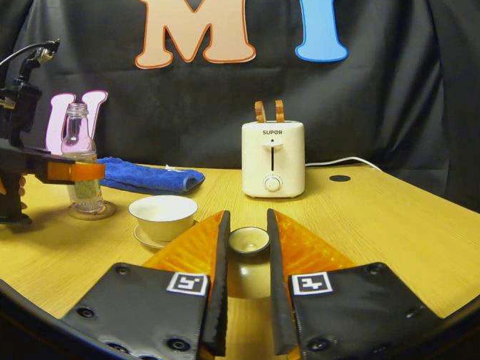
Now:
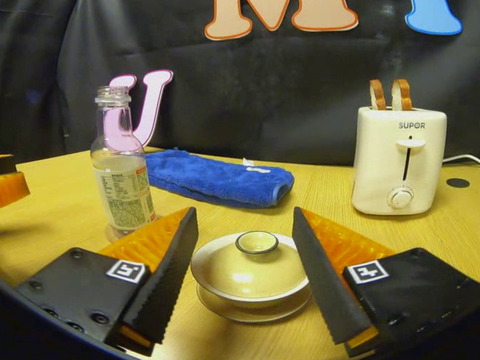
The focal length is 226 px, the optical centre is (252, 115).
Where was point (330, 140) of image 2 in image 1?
[231, 148]
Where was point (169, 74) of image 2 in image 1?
[104, 94]
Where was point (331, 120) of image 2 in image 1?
[232, 132]
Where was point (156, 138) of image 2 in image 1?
[93, 148]
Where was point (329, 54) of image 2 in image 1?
[231, 80]
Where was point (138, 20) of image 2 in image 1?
[80, 44]
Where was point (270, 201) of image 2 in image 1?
[182, 187]
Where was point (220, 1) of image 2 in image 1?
[149, 35]
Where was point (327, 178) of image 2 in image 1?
[231, 176]
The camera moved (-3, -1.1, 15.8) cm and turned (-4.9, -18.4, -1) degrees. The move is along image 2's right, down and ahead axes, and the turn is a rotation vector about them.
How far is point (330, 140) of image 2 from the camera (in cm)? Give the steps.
Match in image 1: (231, 148)
Lens distortion: too large to triangulate
Estimated depth: about 54.6 cm
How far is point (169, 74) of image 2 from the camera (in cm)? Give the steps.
Match in image 1: (104, 94)
Lens distortion: too large to triangulate
Estimated depth: about 68.4 cm
